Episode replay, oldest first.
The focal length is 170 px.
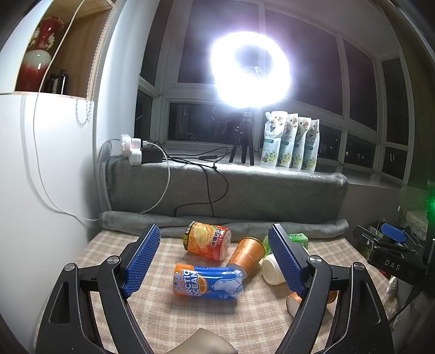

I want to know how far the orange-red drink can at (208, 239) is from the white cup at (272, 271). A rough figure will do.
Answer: 154 mm
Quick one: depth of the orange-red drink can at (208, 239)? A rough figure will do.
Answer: 348 mm
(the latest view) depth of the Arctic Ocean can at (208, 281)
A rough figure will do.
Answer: 246 mm
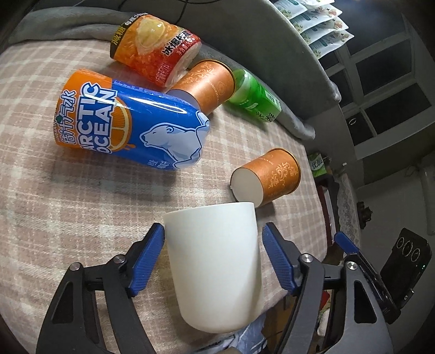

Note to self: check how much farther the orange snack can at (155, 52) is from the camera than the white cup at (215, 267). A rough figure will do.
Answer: 40 mm
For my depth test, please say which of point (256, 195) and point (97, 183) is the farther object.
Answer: point (256, 195)
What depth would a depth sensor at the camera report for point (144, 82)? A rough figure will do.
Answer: 175 mm
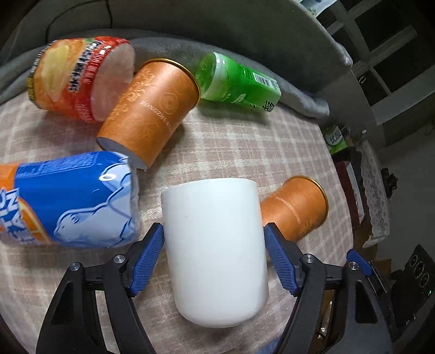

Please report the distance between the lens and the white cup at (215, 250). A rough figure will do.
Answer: 85 mm
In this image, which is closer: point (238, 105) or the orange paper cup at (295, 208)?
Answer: the orange paper cup at (295, 208)
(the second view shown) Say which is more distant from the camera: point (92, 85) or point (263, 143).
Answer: point (263, 143)
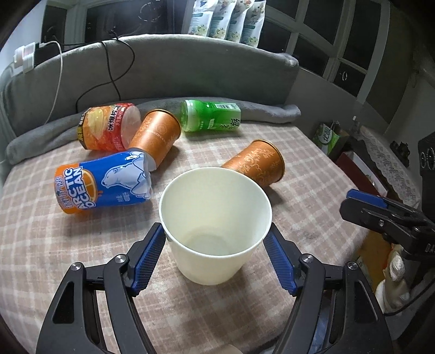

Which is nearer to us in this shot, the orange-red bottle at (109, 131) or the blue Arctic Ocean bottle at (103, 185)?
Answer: the blue Arctic Ocean bottle
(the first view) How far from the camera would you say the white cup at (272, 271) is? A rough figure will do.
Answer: 286 mm
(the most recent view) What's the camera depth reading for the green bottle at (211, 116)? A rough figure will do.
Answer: 301 mm
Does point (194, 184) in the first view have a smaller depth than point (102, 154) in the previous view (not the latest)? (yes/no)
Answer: no
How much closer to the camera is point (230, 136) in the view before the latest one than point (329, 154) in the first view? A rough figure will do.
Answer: 1030 mm
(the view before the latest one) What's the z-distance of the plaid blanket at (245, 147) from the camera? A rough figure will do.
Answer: 213 mm
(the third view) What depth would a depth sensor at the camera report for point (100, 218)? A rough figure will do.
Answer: 66 mm
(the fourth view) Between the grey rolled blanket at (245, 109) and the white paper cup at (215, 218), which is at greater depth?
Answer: the grey rolled blanket
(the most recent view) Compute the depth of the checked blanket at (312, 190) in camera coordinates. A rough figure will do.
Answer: 273 mm
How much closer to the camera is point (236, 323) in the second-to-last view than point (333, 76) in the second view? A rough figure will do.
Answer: 911 mm
